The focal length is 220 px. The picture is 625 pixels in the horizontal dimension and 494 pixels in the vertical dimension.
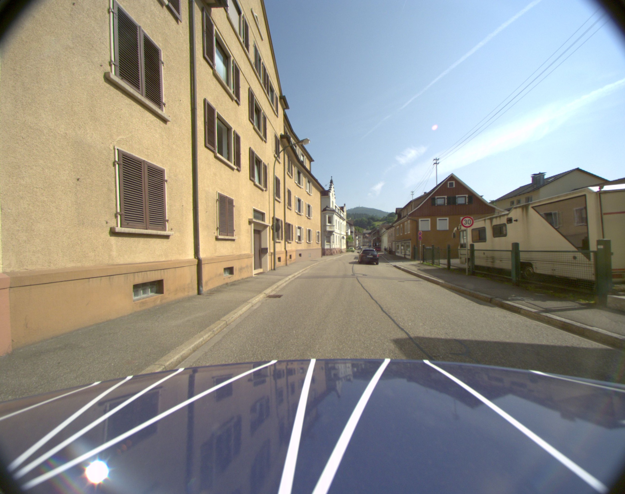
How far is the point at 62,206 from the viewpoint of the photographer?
345cm

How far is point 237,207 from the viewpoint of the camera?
30.4 feet

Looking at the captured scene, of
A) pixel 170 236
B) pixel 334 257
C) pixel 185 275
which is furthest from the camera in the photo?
pixel 334 257

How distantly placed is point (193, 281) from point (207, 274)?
27.3 inches

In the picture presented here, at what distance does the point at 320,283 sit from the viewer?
10241 millimetres

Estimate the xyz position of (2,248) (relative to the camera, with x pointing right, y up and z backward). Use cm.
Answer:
(-404, 1, -285)

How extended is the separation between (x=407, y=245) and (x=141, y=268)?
3005 cm

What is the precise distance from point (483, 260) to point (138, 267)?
14976 mm

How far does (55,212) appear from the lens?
3363 millimetres

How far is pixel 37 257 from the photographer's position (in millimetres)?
3160

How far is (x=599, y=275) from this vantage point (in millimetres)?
5226

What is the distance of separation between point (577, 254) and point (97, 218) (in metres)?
12.6

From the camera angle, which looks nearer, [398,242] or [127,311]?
[127,311]

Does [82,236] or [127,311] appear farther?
[127,311]

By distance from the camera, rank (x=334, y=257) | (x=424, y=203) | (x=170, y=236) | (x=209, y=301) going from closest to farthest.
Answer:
(x=170, y=236), (x=209, y=301), (x=424, y=203), (x=334, y=257)

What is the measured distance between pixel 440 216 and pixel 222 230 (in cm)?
2479

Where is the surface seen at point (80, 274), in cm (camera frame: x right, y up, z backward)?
(-390, -42, -367)

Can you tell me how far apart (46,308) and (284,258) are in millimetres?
13452

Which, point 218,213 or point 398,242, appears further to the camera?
point 398,242

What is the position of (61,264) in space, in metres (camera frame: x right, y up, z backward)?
(-3.95, -0.23, -3.43)

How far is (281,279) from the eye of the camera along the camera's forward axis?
35.5 ft

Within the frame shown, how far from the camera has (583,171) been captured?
29.5m

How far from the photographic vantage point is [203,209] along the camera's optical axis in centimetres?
691
